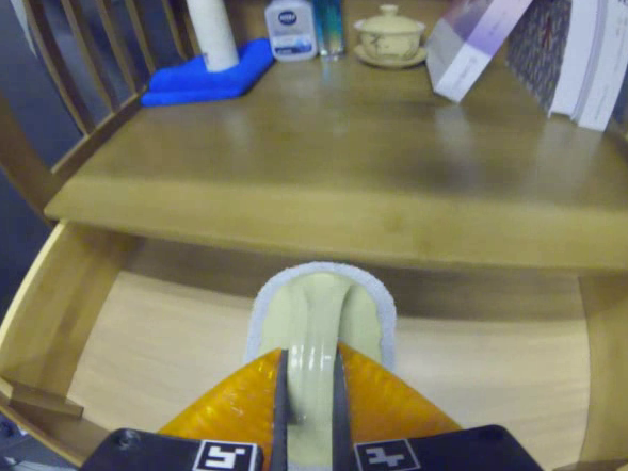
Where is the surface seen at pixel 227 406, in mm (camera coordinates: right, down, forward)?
(-27, 62, 95)

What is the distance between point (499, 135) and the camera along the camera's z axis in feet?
0.826

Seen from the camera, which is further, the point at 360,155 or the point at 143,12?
the point at 143,12

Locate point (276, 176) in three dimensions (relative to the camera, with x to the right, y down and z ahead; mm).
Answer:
(-26, -48, 243)

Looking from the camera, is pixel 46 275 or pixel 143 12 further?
pixel 143 12

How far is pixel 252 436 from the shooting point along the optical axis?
0.260 ft

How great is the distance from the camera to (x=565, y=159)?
22.6 cm

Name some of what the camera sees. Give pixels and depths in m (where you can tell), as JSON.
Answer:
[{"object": "countertop", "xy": [363, 177], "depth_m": 0.232}, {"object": "pale green brush", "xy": [315, 325]}, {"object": "saucer", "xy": [390, 63], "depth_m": 0.339}, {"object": "slim blue bottle", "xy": [326, 15], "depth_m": 0.334}, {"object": "white pump bottle", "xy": [209, 15], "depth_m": 0.313}, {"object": "folded blue cloth", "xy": [207, 80], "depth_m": 0.334}]

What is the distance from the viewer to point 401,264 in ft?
0.622

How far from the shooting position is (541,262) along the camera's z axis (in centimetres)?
17.1

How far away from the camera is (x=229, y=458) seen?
0.207 ft

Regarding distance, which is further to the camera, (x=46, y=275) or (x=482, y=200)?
(x=46, y=275)

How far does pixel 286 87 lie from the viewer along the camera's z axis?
1.119 feet

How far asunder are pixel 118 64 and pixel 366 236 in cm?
37.8

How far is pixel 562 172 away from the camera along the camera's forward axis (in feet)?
0.713

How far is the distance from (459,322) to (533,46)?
33.7cm

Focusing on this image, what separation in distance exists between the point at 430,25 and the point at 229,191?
0.352 meters

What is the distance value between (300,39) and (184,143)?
221 mm
